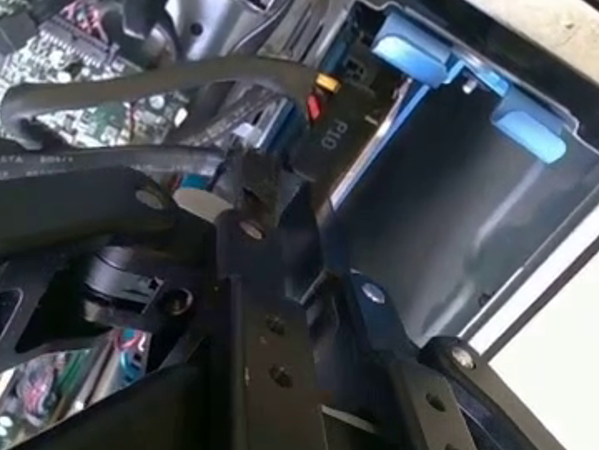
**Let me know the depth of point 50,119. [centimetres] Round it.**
It's about 29 centimetres away.

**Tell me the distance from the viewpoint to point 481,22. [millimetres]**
The camera is 143 millimetres from point 481,22.

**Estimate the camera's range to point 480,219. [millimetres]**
The camera is 198 millimetres from point 480,219.

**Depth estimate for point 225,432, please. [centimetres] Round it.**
It's about 7 centimetres away.

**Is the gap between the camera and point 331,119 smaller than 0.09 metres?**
No

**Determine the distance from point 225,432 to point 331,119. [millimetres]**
I'd say 91 millimetres.

